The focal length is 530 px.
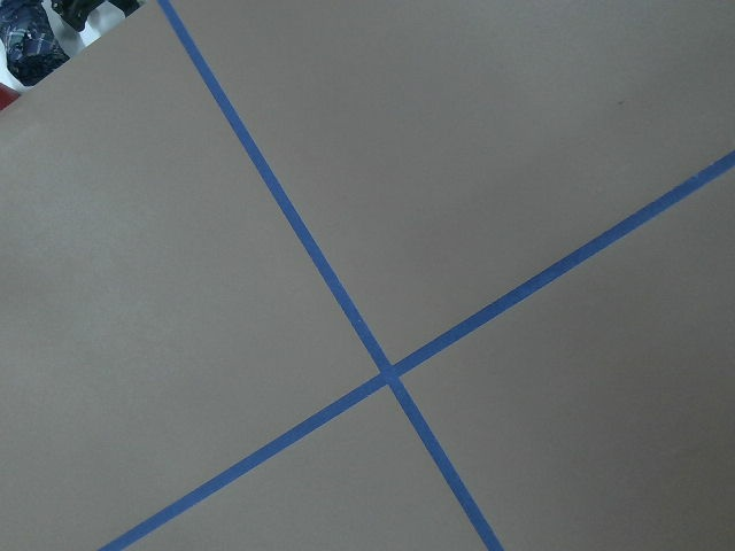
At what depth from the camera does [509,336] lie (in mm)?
398

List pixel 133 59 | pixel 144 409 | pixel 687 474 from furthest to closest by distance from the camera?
pixel 133 59
pixel 144 409
pixel 687 474

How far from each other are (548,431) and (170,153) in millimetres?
380

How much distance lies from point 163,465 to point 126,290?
14.8cm

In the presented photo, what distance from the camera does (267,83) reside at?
45.4 centimetres

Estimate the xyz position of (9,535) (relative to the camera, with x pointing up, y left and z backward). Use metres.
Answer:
(-0.218, 0.304, -0.450)

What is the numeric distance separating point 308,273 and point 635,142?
0.268 meters

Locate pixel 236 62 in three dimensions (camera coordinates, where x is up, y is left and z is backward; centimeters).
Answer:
(18.7, 11.4, -46.1)

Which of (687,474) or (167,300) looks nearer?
(687,474)

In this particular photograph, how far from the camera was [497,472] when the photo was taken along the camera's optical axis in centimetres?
39.0

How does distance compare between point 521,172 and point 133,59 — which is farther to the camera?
point 133,59

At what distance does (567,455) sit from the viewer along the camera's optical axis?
0.383m

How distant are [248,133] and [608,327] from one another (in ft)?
1.062

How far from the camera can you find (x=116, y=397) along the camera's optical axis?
1.466 feet

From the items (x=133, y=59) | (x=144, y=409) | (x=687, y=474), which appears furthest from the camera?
(x=133, y=59)

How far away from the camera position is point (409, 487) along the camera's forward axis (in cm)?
39.9

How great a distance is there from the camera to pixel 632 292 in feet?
1.270

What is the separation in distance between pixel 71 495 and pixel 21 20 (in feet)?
1.604

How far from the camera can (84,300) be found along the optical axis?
1.515ft

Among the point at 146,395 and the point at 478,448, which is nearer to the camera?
the point at 478,448

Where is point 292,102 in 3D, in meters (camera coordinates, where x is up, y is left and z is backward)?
(0.148, 0.063, -0.448)

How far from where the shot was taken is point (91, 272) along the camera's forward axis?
1.521 feet

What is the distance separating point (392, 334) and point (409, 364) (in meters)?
0.026
